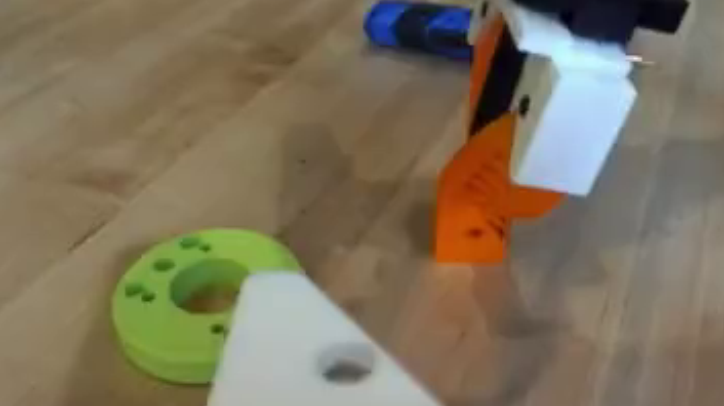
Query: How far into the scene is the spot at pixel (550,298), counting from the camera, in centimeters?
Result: around 38.9 cm
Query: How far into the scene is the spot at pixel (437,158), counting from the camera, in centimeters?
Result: around 48.7 cm
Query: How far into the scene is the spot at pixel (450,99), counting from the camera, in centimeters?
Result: around 54.6 cm
